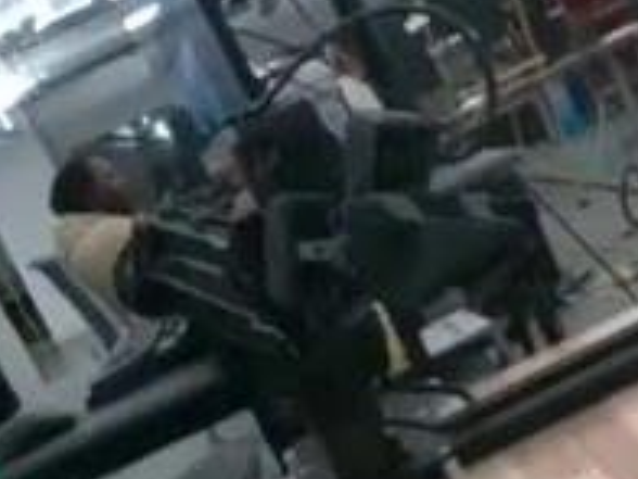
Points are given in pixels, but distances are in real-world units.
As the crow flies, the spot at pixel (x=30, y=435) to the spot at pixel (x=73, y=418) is 0.052 metres.
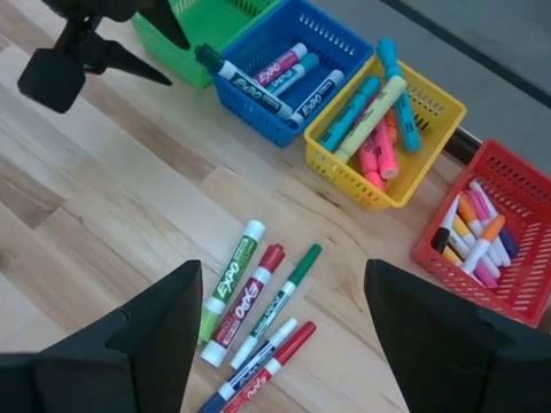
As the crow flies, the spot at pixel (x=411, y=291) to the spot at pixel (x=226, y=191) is 0.307 metres.
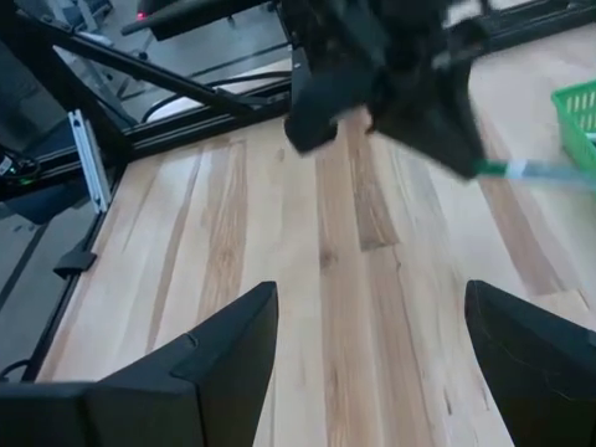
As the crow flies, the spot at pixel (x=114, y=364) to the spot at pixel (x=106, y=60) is 0.390 metres.
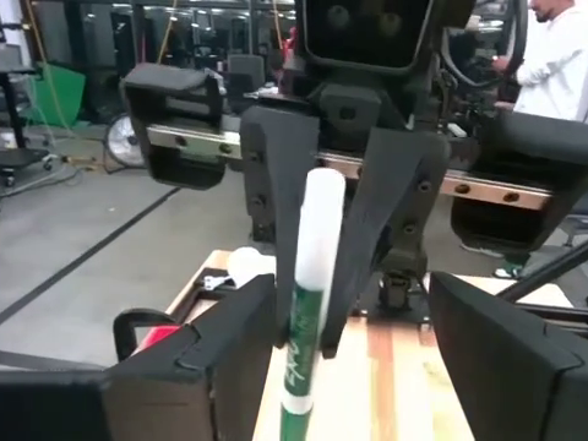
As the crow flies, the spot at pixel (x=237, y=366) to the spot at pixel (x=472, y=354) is 0.049 metres.
